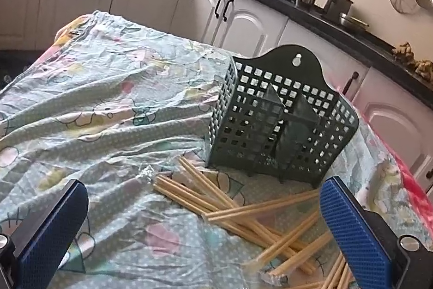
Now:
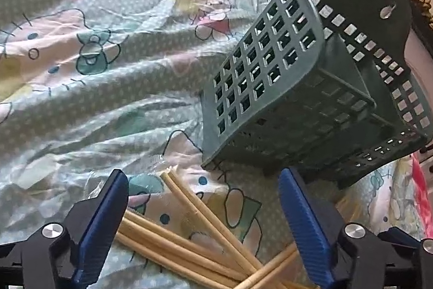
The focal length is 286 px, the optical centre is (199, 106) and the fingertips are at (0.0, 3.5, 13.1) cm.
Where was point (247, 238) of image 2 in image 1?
[234, 200]
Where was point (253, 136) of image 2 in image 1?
[226, 143]
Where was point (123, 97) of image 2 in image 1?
[159, 135]
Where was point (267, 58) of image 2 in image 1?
[225, 103]
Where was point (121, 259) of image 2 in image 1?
[157, 197]
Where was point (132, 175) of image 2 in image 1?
[164, 165]
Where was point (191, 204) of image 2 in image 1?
[196, 175]
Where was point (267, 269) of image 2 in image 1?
[243, 208]
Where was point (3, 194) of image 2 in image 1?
[99, 165]
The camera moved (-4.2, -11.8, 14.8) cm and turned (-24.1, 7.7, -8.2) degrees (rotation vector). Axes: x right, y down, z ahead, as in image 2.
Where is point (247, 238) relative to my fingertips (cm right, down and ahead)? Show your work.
Same point in image 1: (234, 200)
Lens distortion: large, but it mostly cancels out here
With the camera's turn undone = (234, 200) rotated by (24.1, -7.7, 8.2) degrees = (190, 78)
Disparity in y = 78 - 238 = -160 px
Pixels from centre = 78 - 106 = -28 px
Depth = (focal length * move down - pixels from centre * move ahead) / disparity = (286 * (-11.8) - (-28) * 14.8) / (-160) = (-3374.8 - (-414.4)) / (-160) = -2960.4 / (-160) = 18.5 cm
Right of the camera ≈ 3.4 cm
Down from the camera ≈ 9.3 cm
From the fingertips = (right, down, depth) - fingertips = (3.4, 9.3, 18.5) - (0.0, 3.5, 13.1) = (3.4, 5.8, 5.4) cm
Would closing now pinch that exact spot? no
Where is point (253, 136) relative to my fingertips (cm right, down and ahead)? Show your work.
Same point in image 1: (226, 143)
Lens distortion: small
With the camera's turn undone = (226, 143) rotated by (24.1, -7.7, 8.2) degrees = (190, 21)
Disparity in y = 21 - 136 = -115 px
Pixels from centre = 21 - 106 = -85 px
Depth = (focal length * move down - pixels from centre * move ahead) / disparity = (286 * (-11.8) - (-85) * 14.8) / (-115) = (-3374.8 - (-1258)) / (-115) = -2116.8 / (-115) = 18.4 cm
Right of the camera = (x - centre x) * depth / focal length = (253 - 199) * 18.4 / 286 = 3.5 cm
Down from the camera = (y - centre y) * depth / focal length = (136 - 106) * 18.4 / 286 = 1.9 cm
From the fingertips = (right, down, depth) - fingertips = (3.5, 1.9, 18.4) - (0.0, 3.5, 13.1) = (3.5, -1.6, 5.3) cm
Would closing now pinch that exact spot? no
